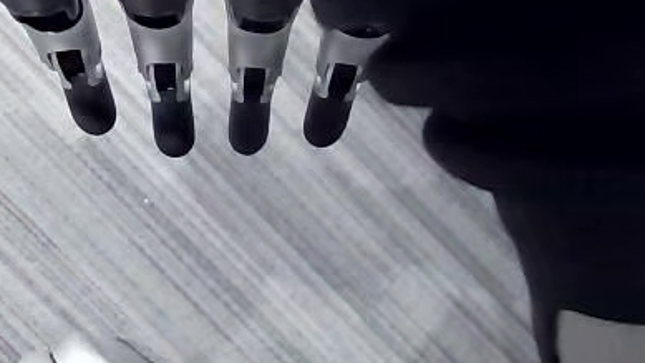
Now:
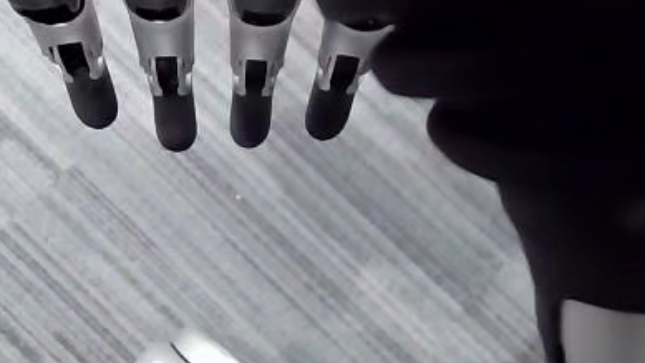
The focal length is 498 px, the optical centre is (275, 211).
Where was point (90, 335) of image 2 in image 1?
out of view
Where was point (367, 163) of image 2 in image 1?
[274, 175]
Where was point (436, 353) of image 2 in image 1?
[335, 359]
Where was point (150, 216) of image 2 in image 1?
[51, 216]
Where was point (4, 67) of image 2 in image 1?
out of view
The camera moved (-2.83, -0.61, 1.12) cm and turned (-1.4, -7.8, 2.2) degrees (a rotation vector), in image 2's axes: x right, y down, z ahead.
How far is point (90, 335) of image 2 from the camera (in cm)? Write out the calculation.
Match in image 1: out of view, so can't triangulate
Estimated depth ≈ 57.5 cm
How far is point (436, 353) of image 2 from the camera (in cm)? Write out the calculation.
Match in image 1: (335, 359)
Lens distortion: small
Without the rotation = (335, 359) rotated by (1.4, 7.8, -2.2) degrees = (410, 346)
Parallax in x = 410 - 436 = -26 px
Pixels from centre = 410 - 275 = 135 px
Depth = (focal length * move right - pixels from centre * move ahead) / parallax = (498 * (-2.83) - 135 * 1.12) / (-26) = (-1409.34 - 151.2) / (-26) = -1560.54 / (-26) = 60.0 cm
